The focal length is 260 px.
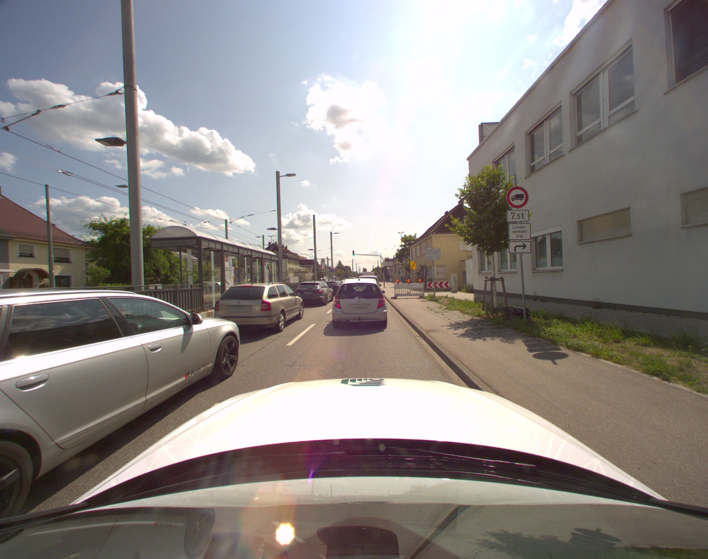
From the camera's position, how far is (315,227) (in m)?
30.6

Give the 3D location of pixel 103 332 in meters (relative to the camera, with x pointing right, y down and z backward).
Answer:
(-2.55, 0.53, -2.64)

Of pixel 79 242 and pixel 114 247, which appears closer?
pixel 79 242

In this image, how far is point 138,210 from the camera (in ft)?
22.7

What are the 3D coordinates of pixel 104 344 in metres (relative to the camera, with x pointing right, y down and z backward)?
(-2.26, 0.58, -2.35)

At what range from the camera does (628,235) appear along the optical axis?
829 centimetres

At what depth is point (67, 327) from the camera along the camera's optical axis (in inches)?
96.0

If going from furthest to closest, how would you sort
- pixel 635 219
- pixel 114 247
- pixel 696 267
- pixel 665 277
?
1. pixel 114 247
2. pixel 635 219
3. pixel 665 277
4. pixel 696 267

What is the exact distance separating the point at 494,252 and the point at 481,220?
1.21 m

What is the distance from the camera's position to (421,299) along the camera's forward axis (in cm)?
1721

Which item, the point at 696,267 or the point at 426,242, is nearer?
the point at 696,267

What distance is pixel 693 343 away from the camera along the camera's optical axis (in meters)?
4.53

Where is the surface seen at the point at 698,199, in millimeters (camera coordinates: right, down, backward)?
(8539, -1936, -6663)

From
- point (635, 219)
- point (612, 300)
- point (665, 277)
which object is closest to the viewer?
point (665, 277)

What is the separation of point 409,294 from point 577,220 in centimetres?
1066

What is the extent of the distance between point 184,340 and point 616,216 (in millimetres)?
12354

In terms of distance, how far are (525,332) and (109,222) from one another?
4450 cm

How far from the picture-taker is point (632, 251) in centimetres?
820

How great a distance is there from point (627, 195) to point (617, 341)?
5971 millimetres

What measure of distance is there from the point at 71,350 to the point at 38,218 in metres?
41.4

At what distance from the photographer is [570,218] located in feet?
34.6

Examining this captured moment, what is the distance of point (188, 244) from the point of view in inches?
366

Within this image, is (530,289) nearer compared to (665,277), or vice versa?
(665,277)
